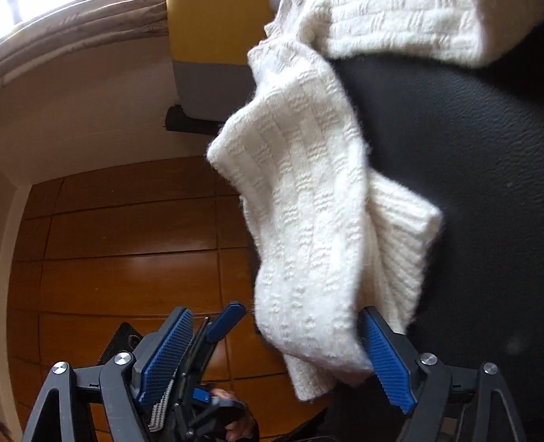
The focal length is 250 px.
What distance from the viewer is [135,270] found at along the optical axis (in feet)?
4.282

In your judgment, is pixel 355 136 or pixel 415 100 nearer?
pixel 415 100

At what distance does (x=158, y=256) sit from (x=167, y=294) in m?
0.248

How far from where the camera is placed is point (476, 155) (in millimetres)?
82

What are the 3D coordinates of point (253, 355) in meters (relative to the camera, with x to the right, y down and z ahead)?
(-0.103, 0.752, 1.233)

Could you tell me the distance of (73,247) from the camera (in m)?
1.254

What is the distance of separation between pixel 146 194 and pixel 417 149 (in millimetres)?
1731

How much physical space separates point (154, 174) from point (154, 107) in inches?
21.13

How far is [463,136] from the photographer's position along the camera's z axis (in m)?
0.087

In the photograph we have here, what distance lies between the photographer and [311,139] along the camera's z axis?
0.168 meters

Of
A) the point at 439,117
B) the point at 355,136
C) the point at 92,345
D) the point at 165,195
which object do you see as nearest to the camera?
the point at 439,117

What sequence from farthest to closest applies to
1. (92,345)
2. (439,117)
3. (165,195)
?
1. (165,195)
2. (92,345)
3. (439,117)

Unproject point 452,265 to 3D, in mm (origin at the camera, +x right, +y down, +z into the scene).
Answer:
(92, 21, 99)

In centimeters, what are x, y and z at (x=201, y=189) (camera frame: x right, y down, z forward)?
(-48.9, -22.5, 165.2)

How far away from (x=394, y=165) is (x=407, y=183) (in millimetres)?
16

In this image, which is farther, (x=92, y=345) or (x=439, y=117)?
(x=92, y=345)

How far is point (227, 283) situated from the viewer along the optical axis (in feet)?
4.562

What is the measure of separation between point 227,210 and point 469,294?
157.3 cm

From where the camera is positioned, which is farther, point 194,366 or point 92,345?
point 92,345

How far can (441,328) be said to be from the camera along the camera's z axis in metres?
0.102

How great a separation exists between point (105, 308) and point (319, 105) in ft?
5.070

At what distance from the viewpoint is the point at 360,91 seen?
0.161 m

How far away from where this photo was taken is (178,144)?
1.602m
